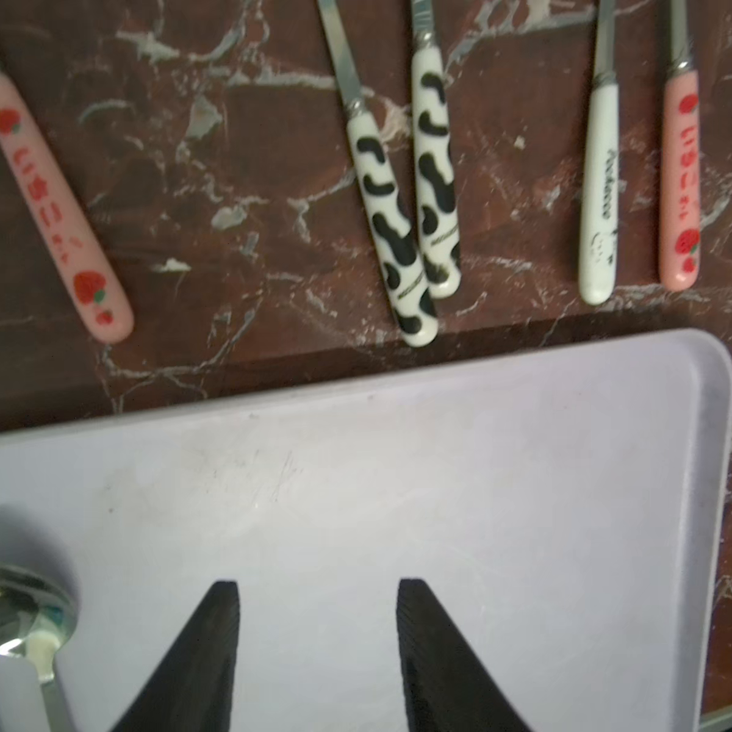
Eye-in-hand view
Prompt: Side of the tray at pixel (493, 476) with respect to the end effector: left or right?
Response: Right for the tray at pixel (493, 476).

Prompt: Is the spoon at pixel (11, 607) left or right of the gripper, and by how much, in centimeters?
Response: Estimate: 10.8 cm to the left.

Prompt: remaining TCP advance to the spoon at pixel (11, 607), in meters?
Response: About 0.030 m.

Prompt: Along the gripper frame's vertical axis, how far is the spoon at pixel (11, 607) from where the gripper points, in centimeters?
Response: Move the gripper 4.9 cm down.

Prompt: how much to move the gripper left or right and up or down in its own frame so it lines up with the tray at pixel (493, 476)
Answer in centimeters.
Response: You'd move 8.2 cm to the right and 4.2 cm down.

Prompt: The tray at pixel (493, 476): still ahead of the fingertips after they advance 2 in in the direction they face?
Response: yes

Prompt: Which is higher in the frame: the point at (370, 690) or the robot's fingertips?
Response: The robot's fingertips are higher in the frame.

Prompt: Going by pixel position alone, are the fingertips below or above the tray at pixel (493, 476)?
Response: In the 2D image, the fingertips are below the tray at pixel (493, 476).

